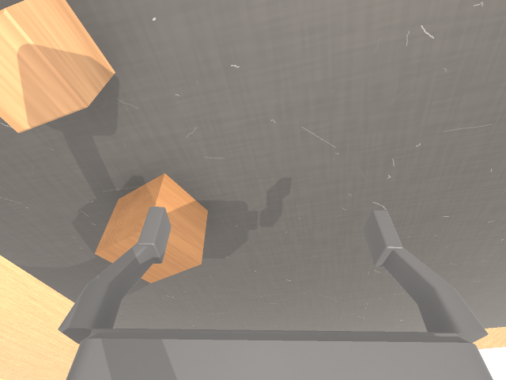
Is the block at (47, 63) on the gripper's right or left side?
left
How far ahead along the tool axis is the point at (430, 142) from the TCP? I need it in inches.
3.2
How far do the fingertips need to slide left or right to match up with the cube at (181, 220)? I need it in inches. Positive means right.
-2.6
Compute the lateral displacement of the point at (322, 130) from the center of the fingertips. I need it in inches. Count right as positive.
+1.7
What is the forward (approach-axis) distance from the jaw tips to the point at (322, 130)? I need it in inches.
3.1
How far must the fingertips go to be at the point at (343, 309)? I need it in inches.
13.8
